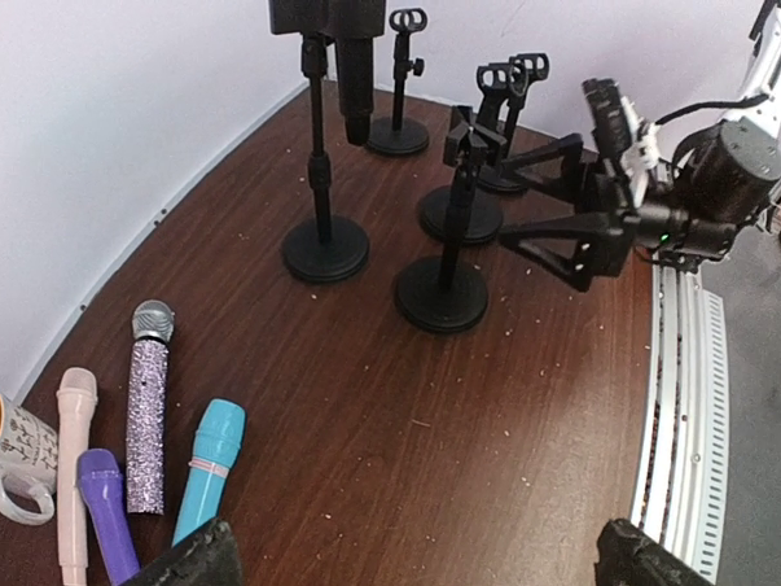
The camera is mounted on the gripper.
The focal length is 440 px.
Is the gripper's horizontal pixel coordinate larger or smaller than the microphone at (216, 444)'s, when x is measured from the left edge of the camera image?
larger
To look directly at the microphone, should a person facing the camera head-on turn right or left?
right
